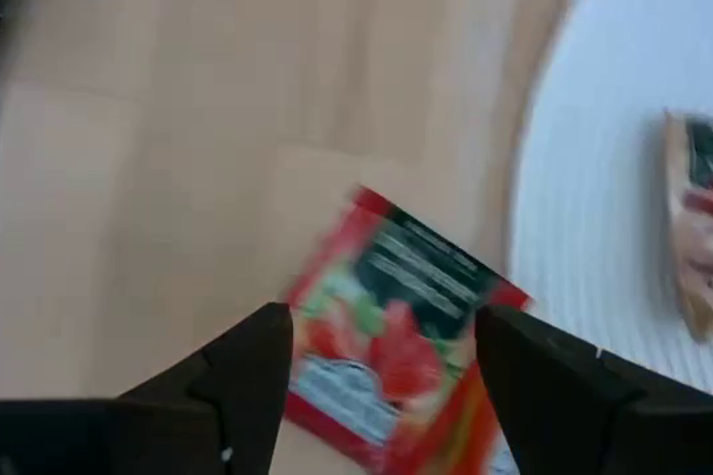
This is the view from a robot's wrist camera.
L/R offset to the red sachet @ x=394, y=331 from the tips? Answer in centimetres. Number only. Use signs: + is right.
0.5
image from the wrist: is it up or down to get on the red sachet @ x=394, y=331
down
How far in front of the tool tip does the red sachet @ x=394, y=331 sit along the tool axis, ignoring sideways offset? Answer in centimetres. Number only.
1.7
